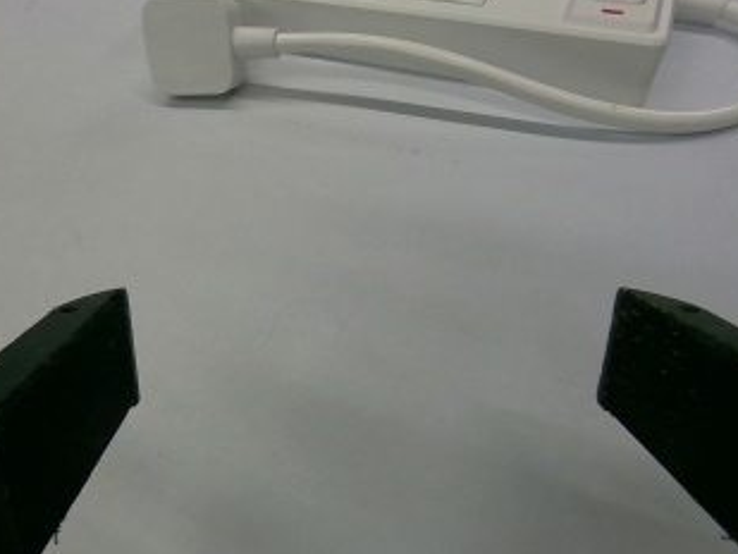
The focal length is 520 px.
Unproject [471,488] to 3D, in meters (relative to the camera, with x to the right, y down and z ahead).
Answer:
(0.022, 0.046, 0.115)

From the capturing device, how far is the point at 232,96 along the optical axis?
20.8cm

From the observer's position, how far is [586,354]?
13.5cm

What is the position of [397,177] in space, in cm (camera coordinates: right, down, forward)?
(0.9, -3.3, 17.5)

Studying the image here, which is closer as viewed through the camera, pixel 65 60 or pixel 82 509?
pixel 82 509

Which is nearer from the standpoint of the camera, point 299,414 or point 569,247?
point 299,414

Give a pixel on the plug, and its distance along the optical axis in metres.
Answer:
(187, 44), 0.192 metres

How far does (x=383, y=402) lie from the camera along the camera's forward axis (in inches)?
5.01

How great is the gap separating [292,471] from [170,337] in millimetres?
51

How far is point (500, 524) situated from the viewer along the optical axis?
0.111 meters

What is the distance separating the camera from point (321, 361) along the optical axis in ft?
0.440

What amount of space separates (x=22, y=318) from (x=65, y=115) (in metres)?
0.104

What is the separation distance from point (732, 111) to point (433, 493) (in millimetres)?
162

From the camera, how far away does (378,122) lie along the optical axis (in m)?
0.194

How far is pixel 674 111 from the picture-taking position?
0.192 meters

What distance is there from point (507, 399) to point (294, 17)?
0.576ft

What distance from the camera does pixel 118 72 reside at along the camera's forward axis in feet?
0.735

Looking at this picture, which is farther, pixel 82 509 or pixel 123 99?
pixel 123 99
